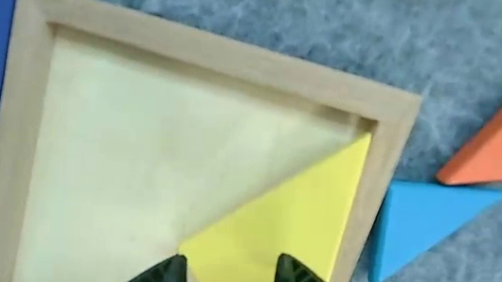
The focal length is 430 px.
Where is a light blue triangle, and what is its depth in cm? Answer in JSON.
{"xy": [420, 214], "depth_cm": 13.0}
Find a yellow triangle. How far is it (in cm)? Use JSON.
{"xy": [297, 220], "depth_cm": 13.4}
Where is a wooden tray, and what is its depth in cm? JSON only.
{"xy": [144, 124], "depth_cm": 14.0}
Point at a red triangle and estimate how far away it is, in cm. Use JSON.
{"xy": [481, 162], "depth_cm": 12.4}
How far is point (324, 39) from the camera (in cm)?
12.9
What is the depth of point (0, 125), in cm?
13.4
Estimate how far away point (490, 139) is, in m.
0.122
